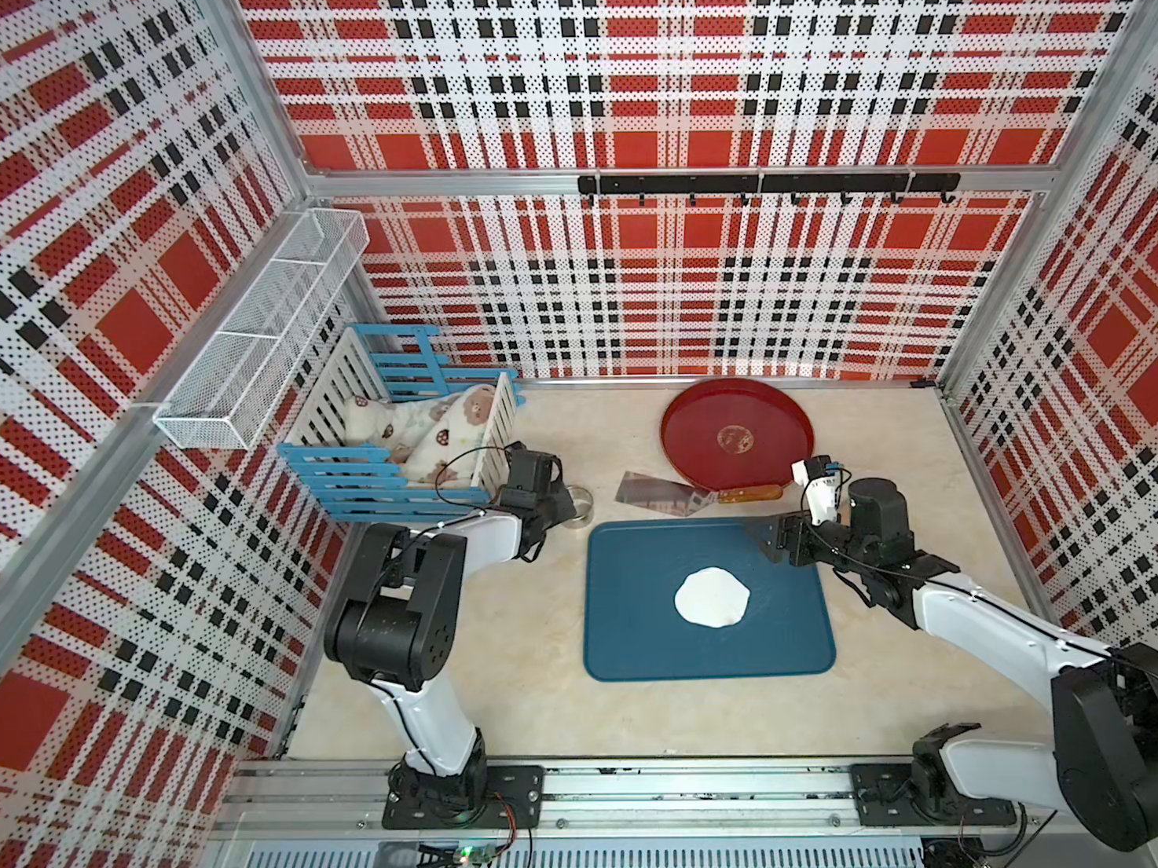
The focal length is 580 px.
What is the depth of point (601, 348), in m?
1.25
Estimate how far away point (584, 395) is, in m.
1.23
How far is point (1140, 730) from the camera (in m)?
0.46
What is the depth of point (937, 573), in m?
0.63
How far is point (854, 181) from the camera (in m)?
0.91
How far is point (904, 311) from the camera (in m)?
1.15
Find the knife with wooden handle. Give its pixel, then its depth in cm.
(684, 499), 105.3 cm
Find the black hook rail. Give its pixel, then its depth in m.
(893, 184), 0.905 m
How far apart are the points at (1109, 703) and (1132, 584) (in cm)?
50.2
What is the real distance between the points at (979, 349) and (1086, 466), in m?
0.35
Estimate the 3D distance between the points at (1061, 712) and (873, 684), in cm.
44.0
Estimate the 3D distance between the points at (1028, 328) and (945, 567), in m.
0.62
